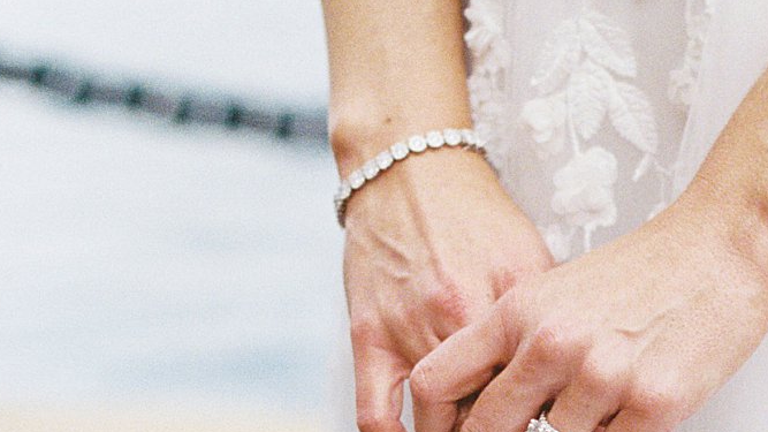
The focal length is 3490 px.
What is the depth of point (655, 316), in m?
1.25
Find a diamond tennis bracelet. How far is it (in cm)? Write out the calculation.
Pixel: (403, 153)
Edges: (335, 194), (469, 127)
Size in pixels = sqrt((469 - 335)^2 + (194 - 127)^2) = 150 px
True size: about 5.8 cm
Depth = focal length * true size / size in pixels = 3490 * 5.8 / 150 = 134.9 cm
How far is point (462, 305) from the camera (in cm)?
130.3
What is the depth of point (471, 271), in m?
1.31
